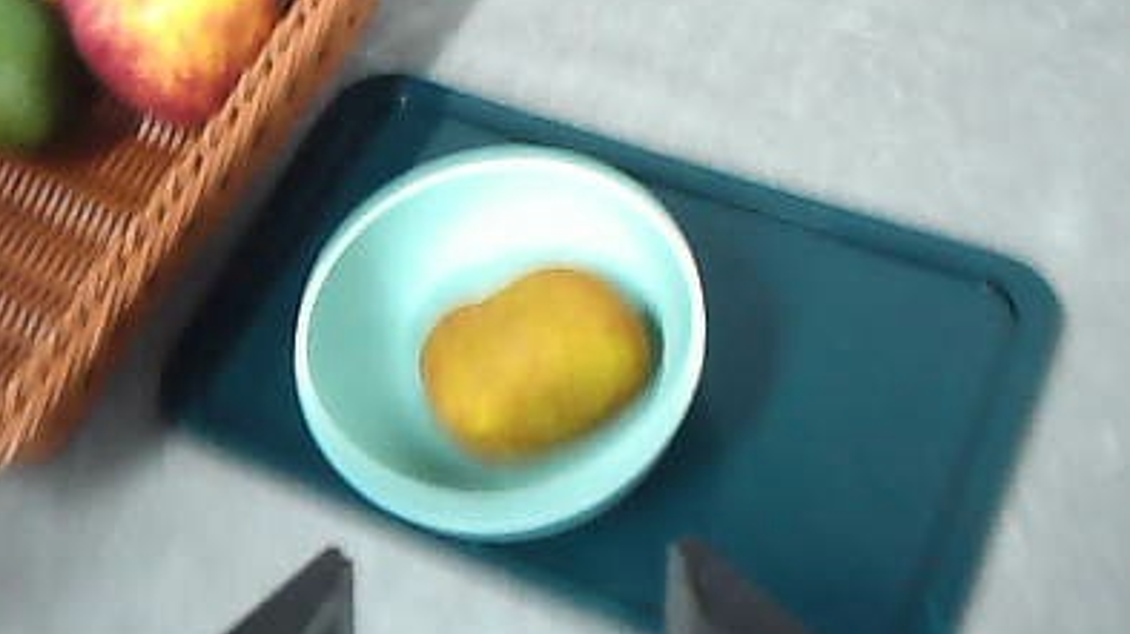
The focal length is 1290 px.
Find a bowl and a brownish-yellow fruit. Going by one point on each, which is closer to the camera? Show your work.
Bowl: pixel (486, 216), depth ≈ 41.8 cm
Brownish-yellow fruit: pixel (529, 365), depth ≈ 37.4 cm
Depths: 37.4 < 41.8
Answer: brownish-yellow fruit
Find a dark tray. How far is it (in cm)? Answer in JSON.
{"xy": [841, 454], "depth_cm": 39.8}
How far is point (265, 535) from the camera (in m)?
0.42
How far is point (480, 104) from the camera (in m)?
0.48
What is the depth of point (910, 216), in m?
0.44
